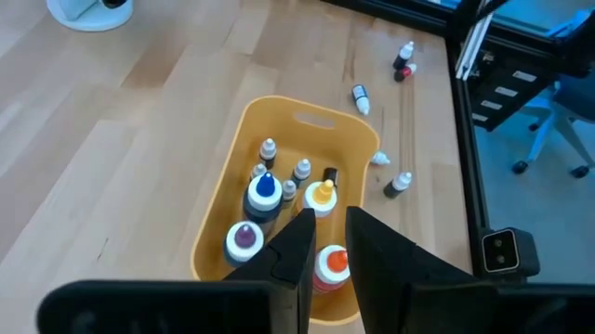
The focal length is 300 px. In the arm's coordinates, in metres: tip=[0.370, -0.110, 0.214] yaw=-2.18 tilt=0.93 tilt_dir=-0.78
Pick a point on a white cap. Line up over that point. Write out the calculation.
White cap: pixel (402, 181)
Spot straight below the gripper: (260, 308)
Error right in the image ≈ 0.149 m
Error up in the image ≈ 0.133 m
Image right, in the arm's axes = (cos(yaw), sin(yaw)) = (cos(-2.18), sin(-2.18)) = (-0.572, -0.820)
Image up, in the arm's axes = (-sin(yaw), cos(yaw)) = (0.820, -0.572)
Move = error right · image right + error up · image up = 0.149 · (-0.572, -0.820) + 0.133 · (0.820, -0.572) = (0.024, -0.198) m
Target = tip + move = (0.370, -0.110) + (0.024, -0.198) = (0.394, -0.308) m
Distance to move = √(0.024² + (-0.198)²) = 0.199 m
Lined up already (within 0.02 m)? 0.199 ≥ 0.02, so no
